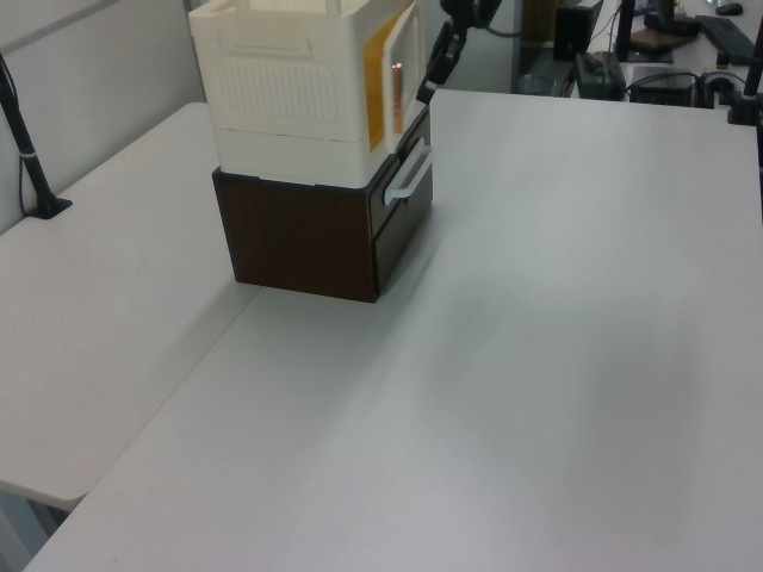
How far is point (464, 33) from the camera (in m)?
0.97
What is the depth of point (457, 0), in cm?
95.2
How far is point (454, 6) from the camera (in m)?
0.96
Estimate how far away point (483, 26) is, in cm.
97.5
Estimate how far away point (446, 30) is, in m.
0.99
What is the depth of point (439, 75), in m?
1.01
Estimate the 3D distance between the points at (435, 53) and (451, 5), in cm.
7.0
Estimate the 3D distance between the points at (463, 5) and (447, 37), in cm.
4.6
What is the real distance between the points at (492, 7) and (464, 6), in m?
0.04
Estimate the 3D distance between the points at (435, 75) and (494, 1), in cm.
12.2
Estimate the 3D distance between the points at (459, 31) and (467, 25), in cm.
1.3
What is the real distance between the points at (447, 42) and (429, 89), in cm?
7.9
